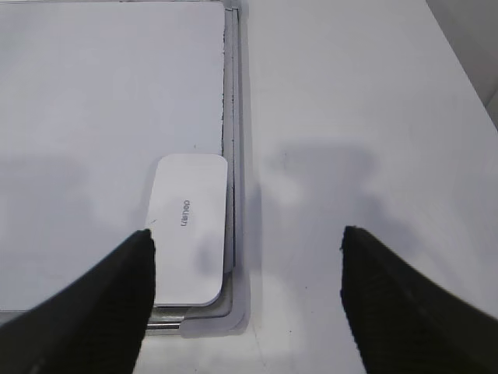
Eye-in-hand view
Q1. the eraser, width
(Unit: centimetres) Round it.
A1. 6

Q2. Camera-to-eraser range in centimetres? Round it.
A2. 29

